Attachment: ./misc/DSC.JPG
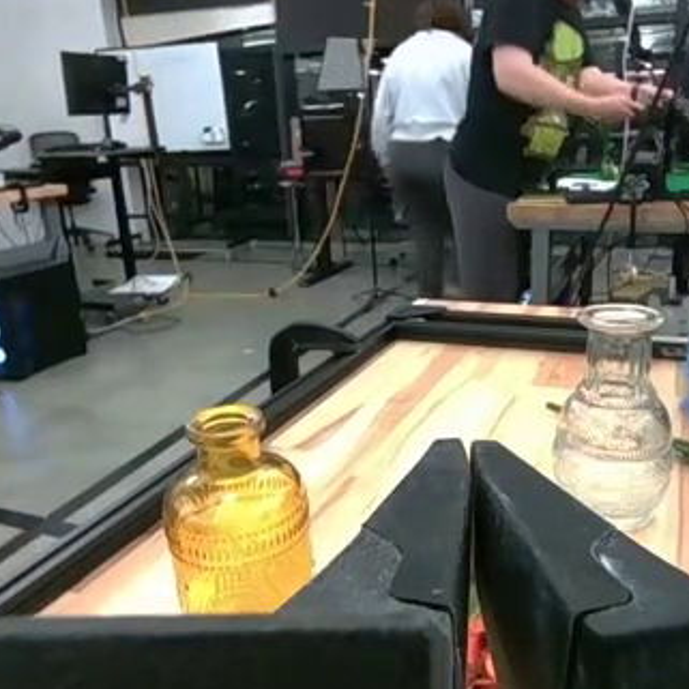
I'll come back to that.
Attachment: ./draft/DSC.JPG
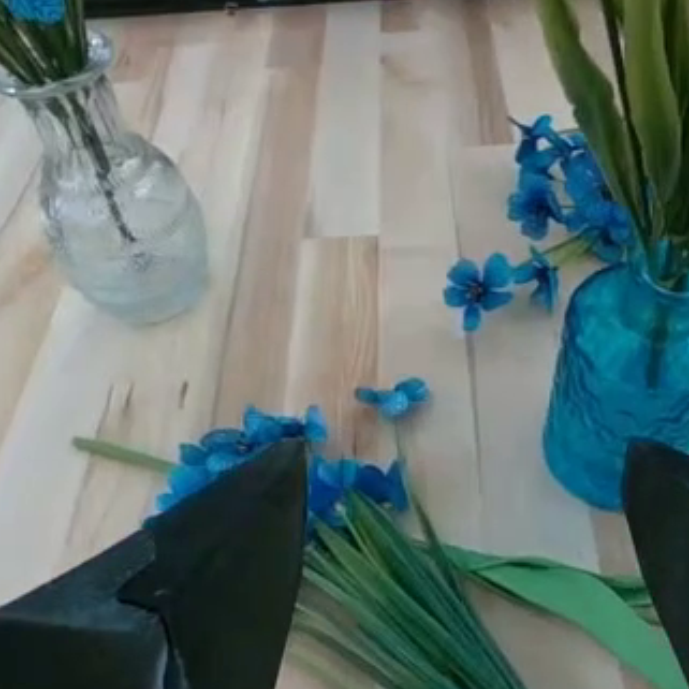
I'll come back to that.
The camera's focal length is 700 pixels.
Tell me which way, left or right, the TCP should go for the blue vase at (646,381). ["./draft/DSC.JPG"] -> right
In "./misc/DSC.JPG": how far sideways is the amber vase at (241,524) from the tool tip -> 7.8 centimeters to the left
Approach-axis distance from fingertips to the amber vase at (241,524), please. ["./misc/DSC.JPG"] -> 15.4 centimeters
